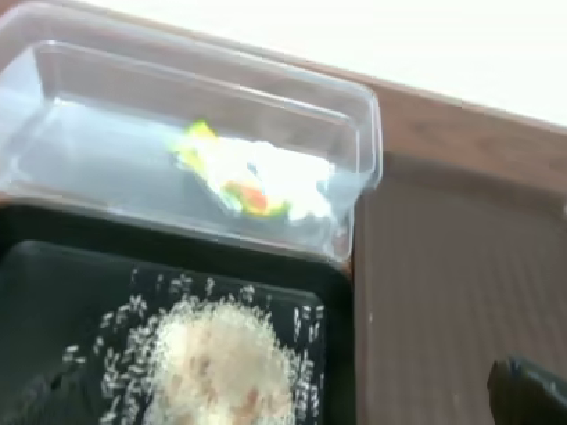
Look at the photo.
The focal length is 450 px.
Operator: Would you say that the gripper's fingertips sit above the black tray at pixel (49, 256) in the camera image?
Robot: no
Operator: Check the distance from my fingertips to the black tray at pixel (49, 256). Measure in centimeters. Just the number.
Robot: 30.7
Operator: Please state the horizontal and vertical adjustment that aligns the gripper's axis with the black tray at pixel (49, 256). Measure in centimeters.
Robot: 18.2 to the left, then 10.2 down
